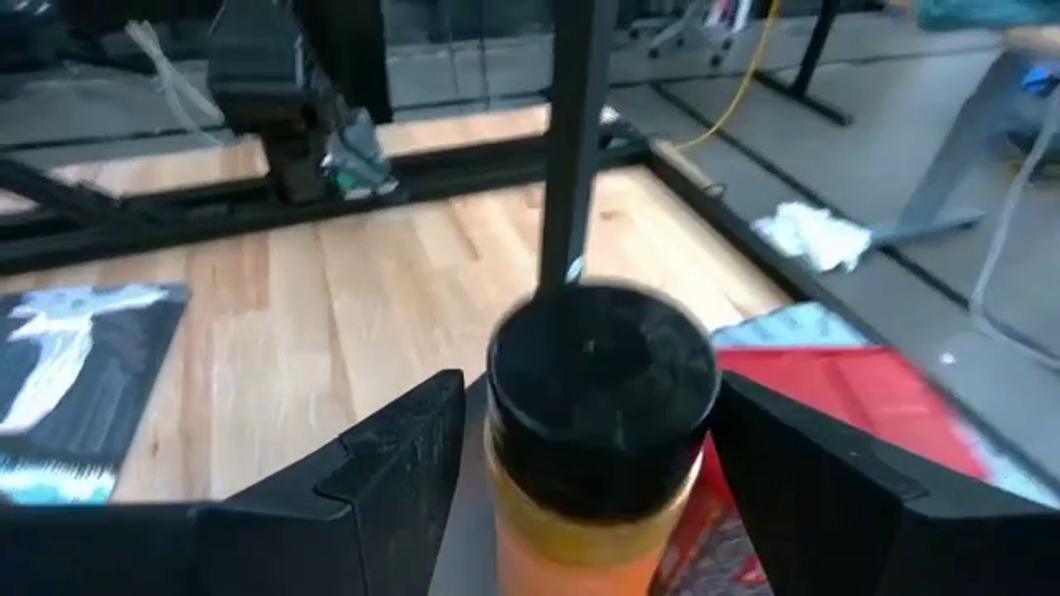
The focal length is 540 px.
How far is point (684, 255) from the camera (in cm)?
49.8
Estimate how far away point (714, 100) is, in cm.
285.2
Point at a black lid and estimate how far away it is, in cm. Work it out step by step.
Position in the image: (602, 373)
Edges: (602, 287), (602, 520)
Span in the image = 520 - 287 = 233 px
Real span ≈ 4.4 cm
Depth = focal length · real span / span in the image = 540 · 4.4 / 233 = 10.2 cm
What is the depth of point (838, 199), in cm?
215.1
